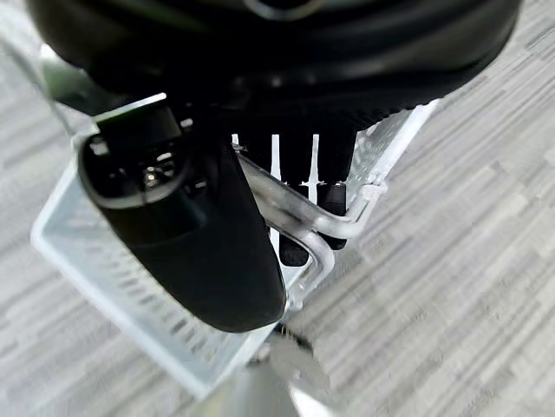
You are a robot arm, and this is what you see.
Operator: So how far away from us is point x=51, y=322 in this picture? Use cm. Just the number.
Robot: 56.7
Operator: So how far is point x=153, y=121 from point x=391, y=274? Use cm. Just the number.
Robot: 65.9
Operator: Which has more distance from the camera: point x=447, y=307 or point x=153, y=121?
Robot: point x=447, y=307
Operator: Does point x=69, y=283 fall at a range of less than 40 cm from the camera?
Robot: No
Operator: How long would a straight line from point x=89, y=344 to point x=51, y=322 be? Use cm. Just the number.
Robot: 10.3
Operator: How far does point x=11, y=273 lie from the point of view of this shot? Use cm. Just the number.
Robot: 60.1
